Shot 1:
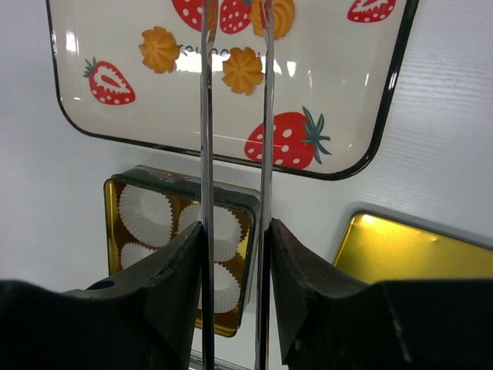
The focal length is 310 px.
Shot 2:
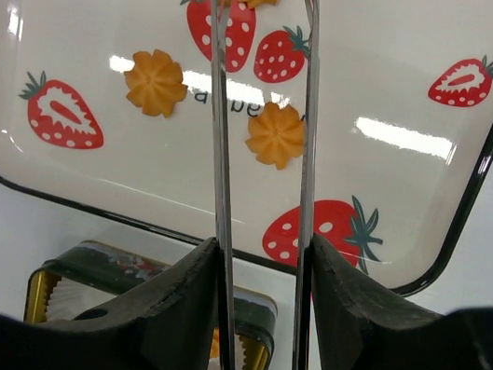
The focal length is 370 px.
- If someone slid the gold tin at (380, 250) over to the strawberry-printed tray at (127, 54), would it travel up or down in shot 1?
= up
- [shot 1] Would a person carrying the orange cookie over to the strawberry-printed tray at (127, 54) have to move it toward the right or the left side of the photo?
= left
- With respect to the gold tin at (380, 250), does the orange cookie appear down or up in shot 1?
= up
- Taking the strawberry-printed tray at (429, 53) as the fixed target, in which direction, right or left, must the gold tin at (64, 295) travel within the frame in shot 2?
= right
